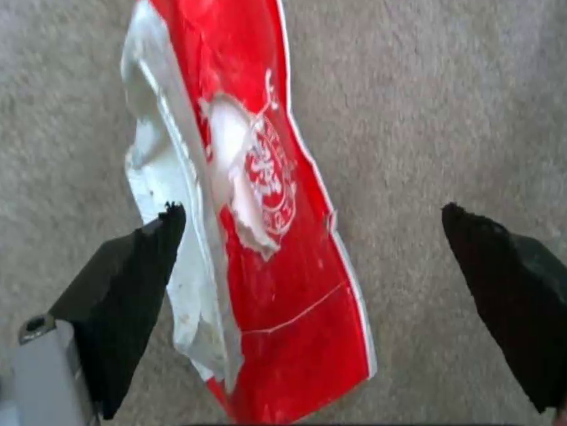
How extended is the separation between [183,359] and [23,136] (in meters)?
0.10

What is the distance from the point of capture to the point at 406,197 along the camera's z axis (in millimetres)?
183

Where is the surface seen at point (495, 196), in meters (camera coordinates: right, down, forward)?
(0.133, -0.008, 0.196)

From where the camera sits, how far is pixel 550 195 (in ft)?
0.67

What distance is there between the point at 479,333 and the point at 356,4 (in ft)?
0.54

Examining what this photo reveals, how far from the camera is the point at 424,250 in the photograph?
0.594ft

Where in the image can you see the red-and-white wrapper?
(257, 211)

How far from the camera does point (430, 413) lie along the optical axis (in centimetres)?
17.0

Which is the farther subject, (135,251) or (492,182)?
(492,182)

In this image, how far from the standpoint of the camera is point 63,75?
0.493ft

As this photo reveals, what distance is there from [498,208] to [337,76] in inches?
4.66

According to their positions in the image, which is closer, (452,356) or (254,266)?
(254,266)

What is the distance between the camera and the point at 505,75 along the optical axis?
0.21 m

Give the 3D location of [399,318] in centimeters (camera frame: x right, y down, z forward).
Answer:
(6.4, 4.3, 17.3)

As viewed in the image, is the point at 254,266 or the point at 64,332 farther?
the point at 254,266

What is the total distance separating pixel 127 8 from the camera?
0.16 metres

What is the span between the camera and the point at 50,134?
146mm

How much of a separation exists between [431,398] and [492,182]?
10.7 cm
